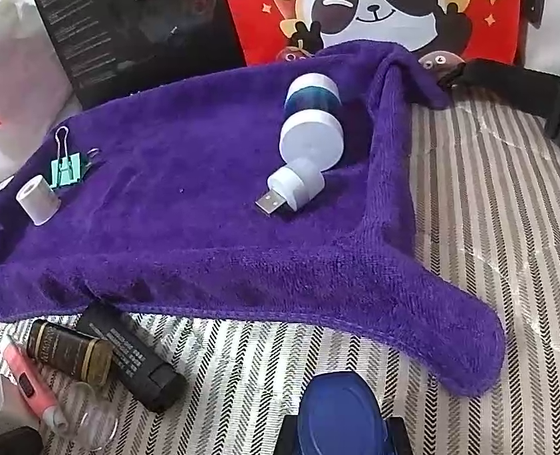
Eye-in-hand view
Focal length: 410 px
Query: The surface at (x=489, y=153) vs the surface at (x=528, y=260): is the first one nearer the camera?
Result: No.
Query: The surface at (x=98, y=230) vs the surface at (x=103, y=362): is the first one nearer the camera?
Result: No.
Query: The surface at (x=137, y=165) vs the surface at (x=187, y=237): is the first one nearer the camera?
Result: No.
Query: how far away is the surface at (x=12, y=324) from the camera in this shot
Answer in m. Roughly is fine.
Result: 0.23 m.
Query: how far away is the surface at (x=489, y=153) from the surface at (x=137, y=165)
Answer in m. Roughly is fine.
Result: 0.25 m.
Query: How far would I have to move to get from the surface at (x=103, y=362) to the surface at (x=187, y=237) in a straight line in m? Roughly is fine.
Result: 0.09 m.
